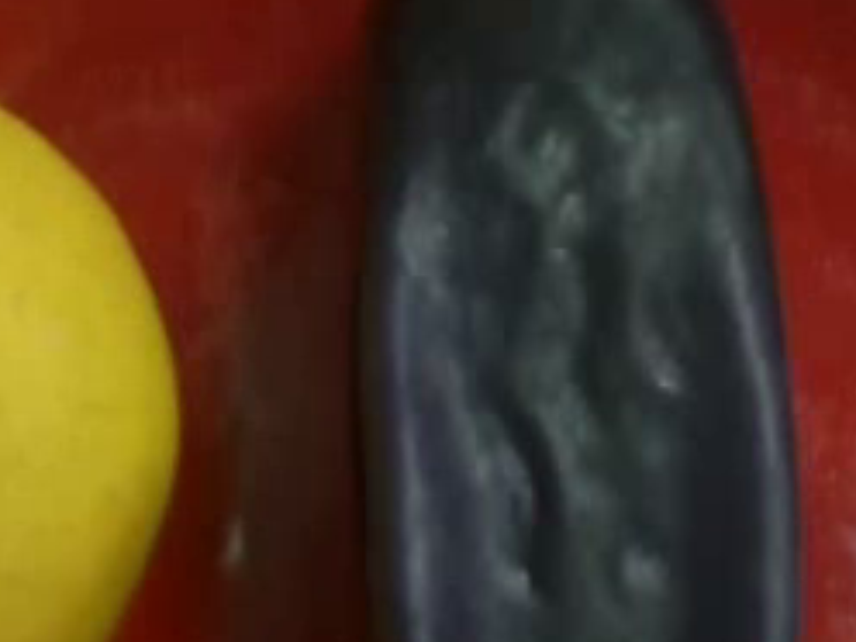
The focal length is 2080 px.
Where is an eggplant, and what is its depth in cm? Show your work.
Position in the image: (581, 481)
Opposite edges: (367, 495), (792, 484)
Size in the image = √((792 - 367)² + (495 - 484)²) = 425 px
Real size ≈ 3.2 cm
Depth = focal length × real size / size in the image = 2080 × 3.2 / 425 = 15.7 cm
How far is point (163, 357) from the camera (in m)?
0.202
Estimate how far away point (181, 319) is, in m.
0.229
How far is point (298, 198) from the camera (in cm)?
23.0
